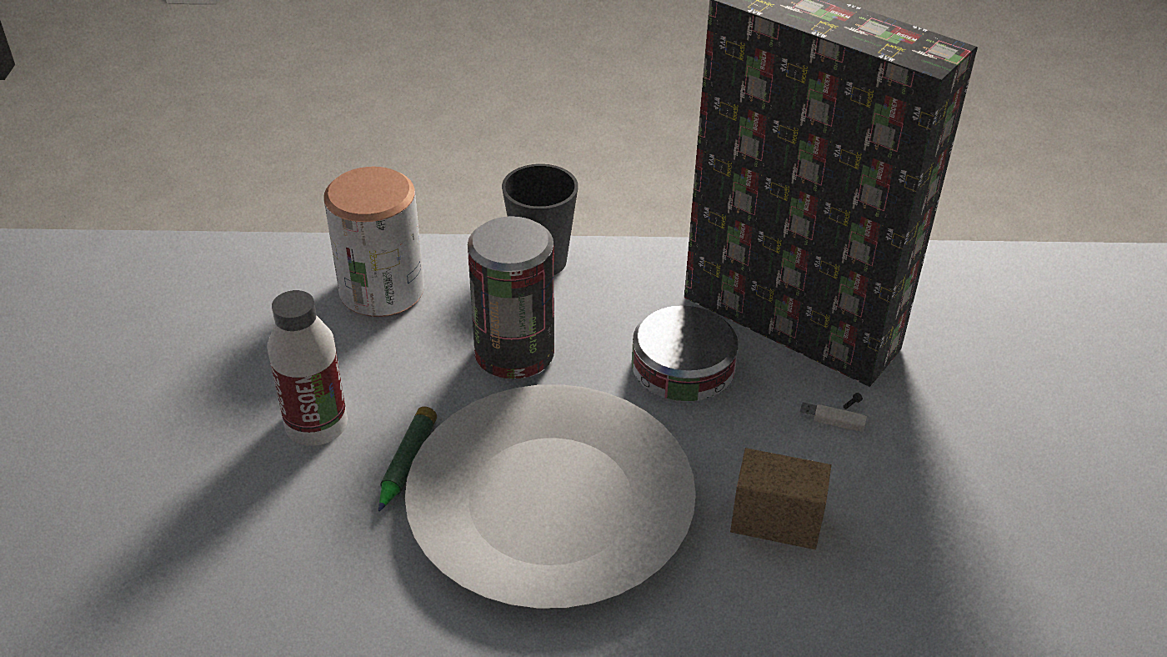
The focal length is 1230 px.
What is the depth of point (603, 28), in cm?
271.2
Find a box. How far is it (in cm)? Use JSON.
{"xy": [780, 499], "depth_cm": 85.1}
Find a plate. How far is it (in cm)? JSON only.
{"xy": [550, 496], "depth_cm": 90.6}
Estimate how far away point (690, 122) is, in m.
2.438
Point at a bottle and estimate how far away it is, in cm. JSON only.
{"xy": [306, 371], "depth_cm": 89.4}
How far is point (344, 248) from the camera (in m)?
1.009
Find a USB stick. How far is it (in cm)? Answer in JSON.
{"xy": [833, 416], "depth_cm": 96.2}
